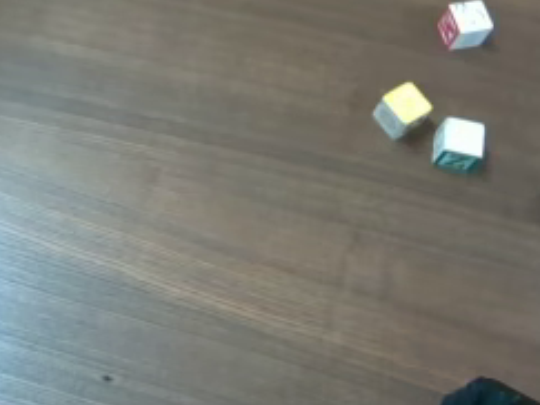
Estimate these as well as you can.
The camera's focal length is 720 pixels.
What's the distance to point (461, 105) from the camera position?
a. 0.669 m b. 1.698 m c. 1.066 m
a. 0.669 m

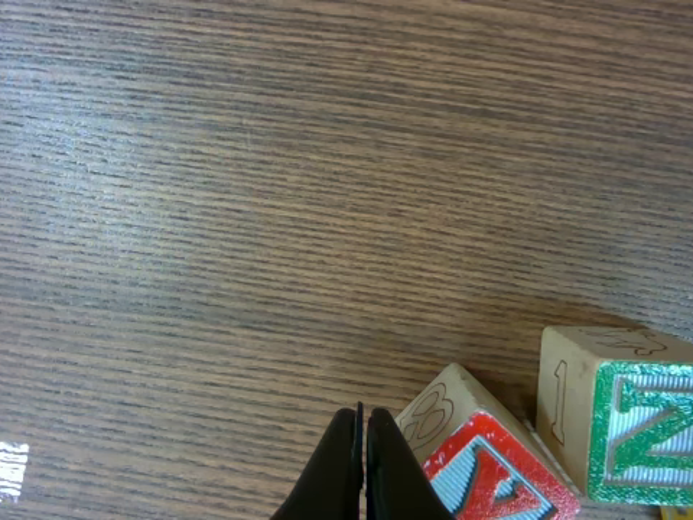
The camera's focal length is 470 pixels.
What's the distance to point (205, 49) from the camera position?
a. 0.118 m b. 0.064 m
a. 0.118 m

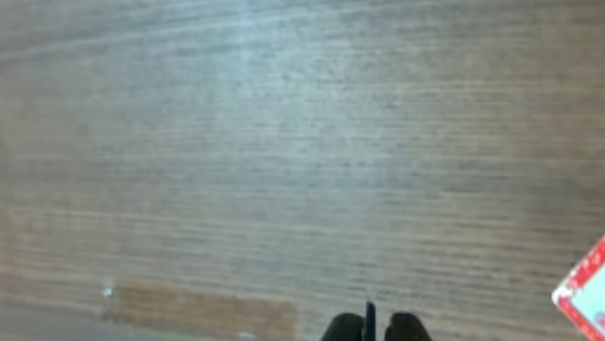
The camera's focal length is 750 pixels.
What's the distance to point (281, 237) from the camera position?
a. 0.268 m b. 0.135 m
a. 0.268 m

